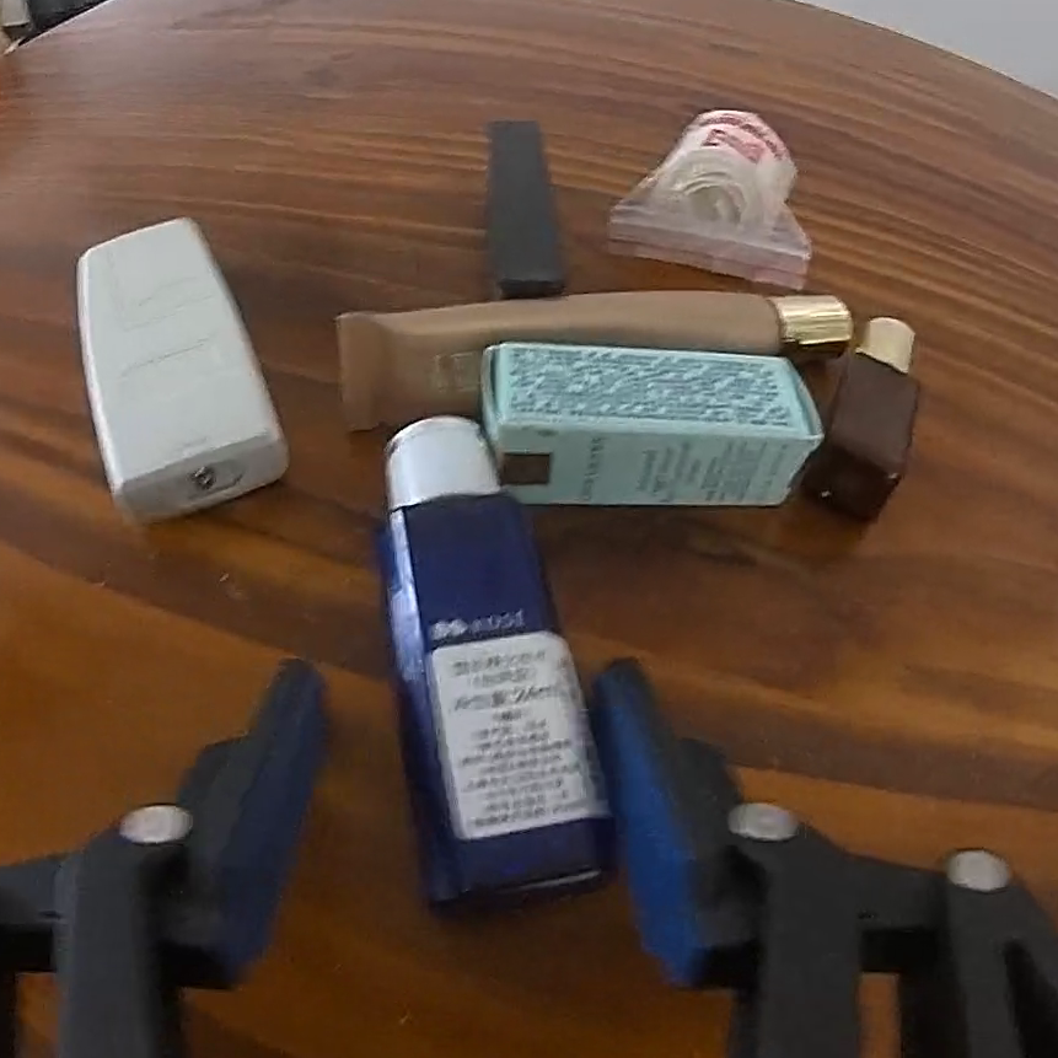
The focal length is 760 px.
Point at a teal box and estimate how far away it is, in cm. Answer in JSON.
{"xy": [644, 411], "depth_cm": 14.0}
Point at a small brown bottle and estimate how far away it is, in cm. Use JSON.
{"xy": [865, 435], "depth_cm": 14.3}
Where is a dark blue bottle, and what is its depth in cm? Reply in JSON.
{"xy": [490, 632], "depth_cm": 11.1}
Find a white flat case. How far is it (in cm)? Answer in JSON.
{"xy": [171, 361], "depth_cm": 16.1}
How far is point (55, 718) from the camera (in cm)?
12.5
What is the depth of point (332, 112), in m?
0.286
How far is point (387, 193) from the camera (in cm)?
23.8
